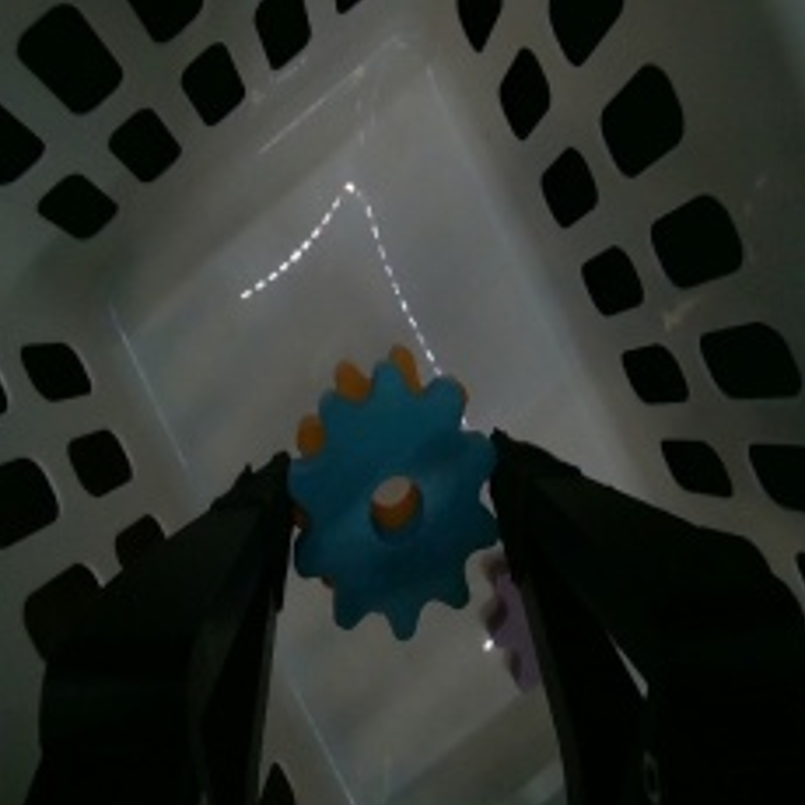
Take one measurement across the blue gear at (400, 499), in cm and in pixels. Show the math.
Physical size ≈ 4.0 cm
Endpoints: (303, 504), (478, 496)
Apparent size = sqrt((478 - 303)^2 + (504 - 496)^2) = 175 px
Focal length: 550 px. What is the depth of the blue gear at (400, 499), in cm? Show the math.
Depth = focal length * physical size / apparent size = 550 * 4.0 / 175 = 12.6 cm
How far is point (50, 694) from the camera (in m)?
0.071
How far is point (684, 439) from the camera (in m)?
0.167
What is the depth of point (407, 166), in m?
0.204
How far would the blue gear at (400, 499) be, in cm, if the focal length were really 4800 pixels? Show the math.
Depth = focal length * physical size / apparent size = 4800 * 4.0 / 175 = 109.7 cm
